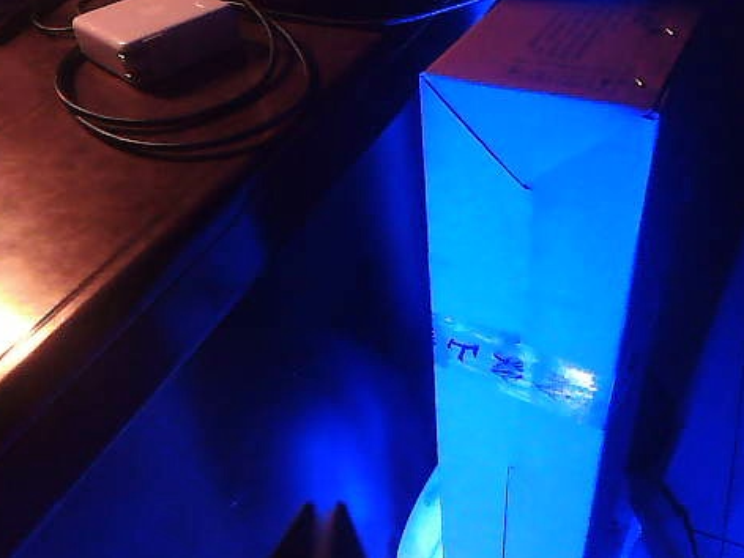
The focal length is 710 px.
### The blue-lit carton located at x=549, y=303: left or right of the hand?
Right.

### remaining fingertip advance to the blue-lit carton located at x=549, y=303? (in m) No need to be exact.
Approximately 0.25 m.

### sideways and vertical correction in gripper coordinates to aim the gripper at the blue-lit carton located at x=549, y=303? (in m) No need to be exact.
Right by 0.09 m, then down by 0.15 m.

